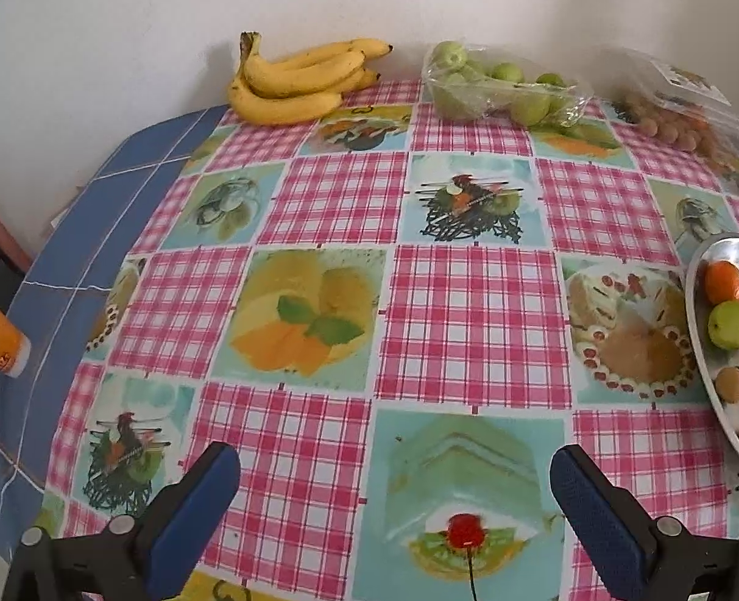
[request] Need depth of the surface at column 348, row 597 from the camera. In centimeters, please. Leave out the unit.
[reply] 15.2
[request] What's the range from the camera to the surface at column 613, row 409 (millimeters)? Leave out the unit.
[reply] 187
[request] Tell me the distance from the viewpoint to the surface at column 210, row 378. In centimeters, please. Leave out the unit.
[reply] 24.5
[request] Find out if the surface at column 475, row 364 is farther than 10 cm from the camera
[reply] yes
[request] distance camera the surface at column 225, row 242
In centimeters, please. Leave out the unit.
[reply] 32.0
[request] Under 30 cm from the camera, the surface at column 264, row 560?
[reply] yes
